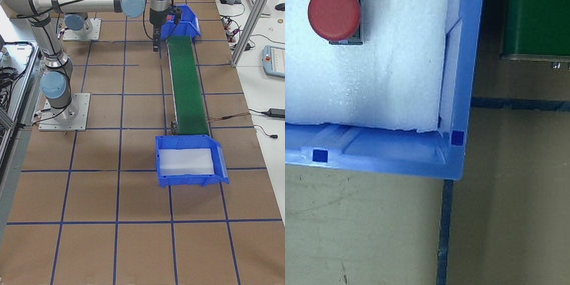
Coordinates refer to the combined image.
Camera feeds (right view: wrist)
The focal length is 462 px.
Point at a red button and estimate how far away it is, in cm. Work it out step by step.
Position in the image: (335, 13)
Edges: (308, 14), (361, 14)
Apparent span = 361 - 308 = 53 px
True span: about 3.8 cm
Depth = focal length * true span / apparent span = 462 * 3.8 / 53 = 33.1 cm
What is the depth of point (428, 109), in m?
0.422
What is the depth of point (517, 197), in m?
0.470
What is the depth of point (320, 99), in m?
0.421
